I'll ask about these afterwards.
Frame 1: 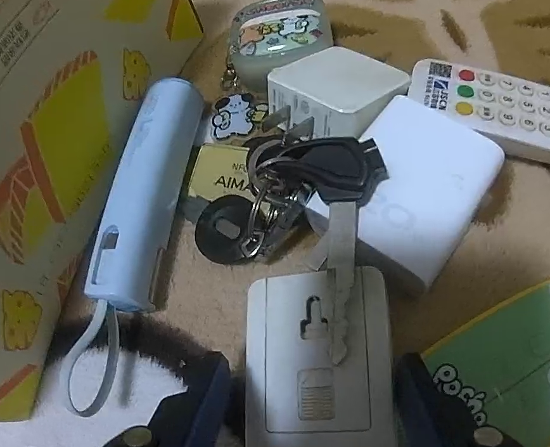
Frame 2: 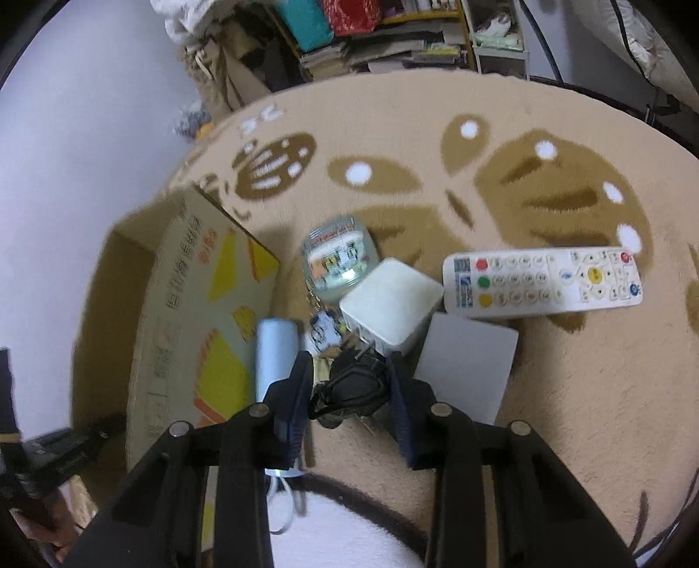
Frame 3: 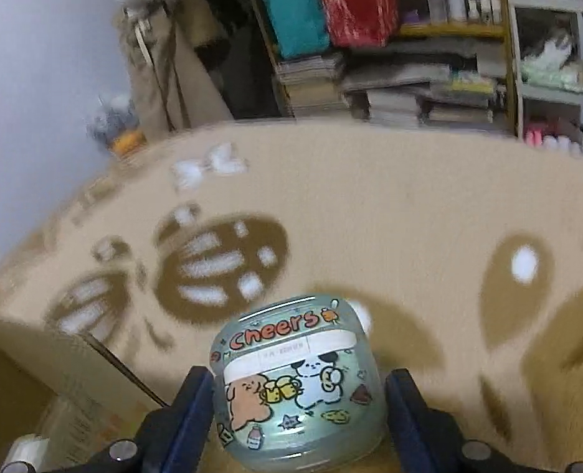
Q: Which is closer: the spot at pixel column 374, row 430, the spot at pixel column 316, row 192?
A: spot at pixel column 374, row 430
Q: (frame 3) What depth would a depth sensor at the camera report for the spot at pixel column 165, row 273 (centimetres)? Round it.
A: 30
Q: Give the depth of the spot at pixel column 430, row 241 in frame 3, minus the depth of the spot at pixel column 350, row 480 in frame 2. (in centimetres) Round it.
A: 11
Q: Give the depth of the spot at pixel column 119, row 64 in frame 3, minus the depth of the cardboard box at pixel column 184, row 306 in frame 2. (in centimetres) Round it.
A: 108
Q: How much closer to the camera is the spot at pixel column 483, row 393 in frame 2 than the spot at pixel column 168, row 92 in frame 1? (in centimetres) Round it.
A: 6
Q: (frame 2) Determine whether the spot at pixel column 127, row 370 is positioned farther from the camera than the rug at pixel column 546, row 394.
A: Yes.
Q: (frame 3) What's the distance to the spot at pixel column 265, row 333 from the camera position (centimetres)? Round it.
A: 12
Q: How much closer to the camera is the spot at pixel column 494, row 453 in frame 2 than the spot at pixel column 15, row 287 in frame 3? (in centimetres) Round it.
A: 32
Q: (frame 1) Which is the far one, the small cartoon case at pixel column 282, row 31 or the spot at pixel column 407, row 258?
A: small cartoon case at pixel column 282, row 31
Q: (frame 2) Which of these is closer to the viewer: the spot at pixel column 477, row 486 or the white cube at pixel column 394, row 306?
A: spot at pixel column 477, row 486
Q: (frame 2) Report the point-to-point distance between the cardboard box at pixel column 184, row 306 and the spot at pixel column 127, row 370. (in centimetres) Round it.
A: 15
